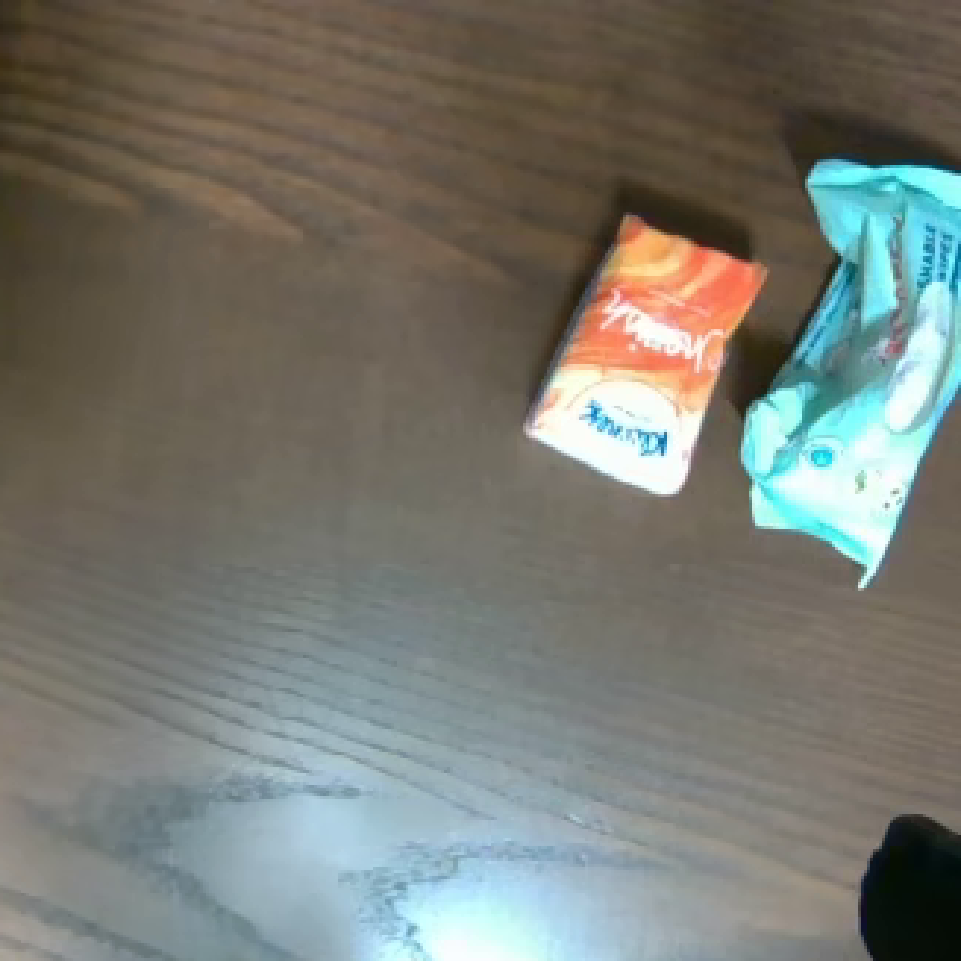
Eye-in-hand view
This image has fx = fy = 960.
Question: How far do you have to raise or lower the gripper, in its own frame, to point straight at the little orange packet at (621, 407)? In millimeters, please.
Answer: The gripper's vertical error to the little orange packet at (621, 407), expressed in its own frame, is 20 mm down.

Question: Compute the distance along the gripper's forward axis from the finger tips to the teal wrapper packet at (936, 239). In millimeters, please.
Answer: The axial distance from the jaws to the teal wrapper packet at (936, 239) is 209 mm.

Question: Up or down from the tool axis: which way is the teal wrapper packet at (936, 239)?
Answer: In gripper coordinates, pointing straight at the teal wrapper packet at (936, 239) requires the gripper to move up.

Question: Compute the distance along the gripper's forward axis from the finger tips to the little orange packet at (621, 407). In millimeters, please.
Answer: The axial distance from the jaws to the little orange packet at (621, 407) is 203 mm.

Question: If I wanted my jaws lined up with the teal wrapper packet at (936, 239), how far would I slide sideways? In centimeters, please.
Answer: Relative to the jaws, the side-to-side position of the teal wrapper packet at (936, 239) is 15.2 cm to the right.

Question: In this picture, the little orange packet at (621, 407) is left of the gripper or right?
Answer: With the gripper as reference, the little orange packet at (621, 407) sits to the right.

